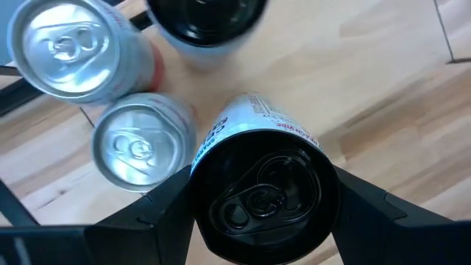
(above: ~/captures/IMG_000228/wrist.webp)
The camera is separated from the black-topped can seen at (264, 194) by 8.2 cm.
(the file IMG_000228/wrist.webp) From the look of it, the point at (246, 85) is 26.2 cm from the camera.
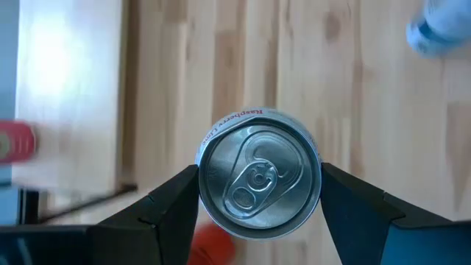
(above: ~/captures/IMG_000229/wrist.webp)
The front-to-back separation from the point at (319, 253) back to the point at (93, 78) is 5.0 cm.
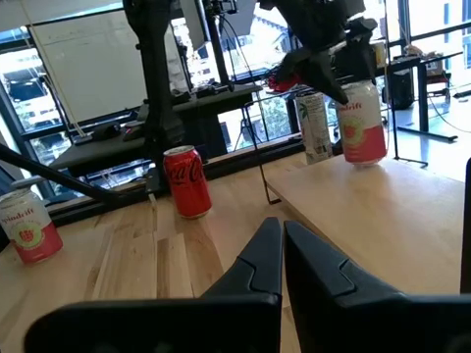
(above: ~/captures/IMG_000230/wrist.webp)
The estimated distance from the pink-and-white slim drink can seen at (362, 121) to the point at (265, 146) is 40.1 cm.
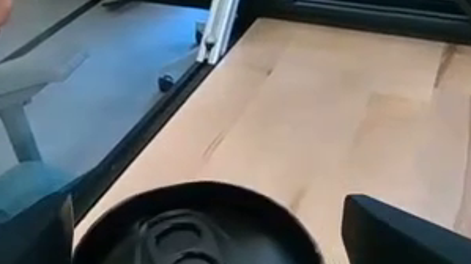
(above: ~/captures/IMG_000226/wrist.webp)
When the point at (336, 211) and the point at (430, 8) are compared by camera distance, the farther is the point at (430, 8).
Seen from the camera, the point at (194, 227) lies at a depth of 11.4 cm.
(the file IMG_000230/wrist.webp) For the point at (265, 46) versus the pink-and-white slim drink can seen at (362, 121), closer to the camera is the pink-and-white slim drink can seen at (362, 121).
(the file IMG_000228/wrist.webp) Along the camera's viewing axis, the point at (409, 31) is 27.3 cm out.
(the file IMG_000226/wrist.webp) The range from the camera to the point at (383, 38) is 51.9 cm.
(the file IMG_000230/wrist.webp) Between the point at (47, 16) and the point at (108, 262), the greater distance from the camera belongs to the point at (47, 16).
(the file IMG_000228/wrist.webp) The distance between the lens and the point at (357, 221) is 7.5 cm.
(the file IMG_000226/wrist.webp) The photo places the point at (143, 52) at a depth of 212.1 cm.
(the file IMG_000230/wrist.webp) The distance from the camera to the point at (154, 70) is 64.6 cm.
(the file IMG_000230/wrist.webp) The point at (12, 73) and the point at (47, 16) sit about 68.8 cm from each other.
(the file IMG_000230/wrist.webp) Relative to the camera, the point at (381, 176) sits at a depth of 45.7 cm.
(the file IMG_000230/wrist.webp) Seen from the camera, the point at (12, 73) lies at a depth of 310.8 cm.
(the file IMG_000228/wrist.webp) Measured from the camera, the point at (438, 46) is 28.1 cm away.
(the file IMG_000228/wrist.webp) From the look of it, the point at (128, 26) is 14.6 cm from the camera.
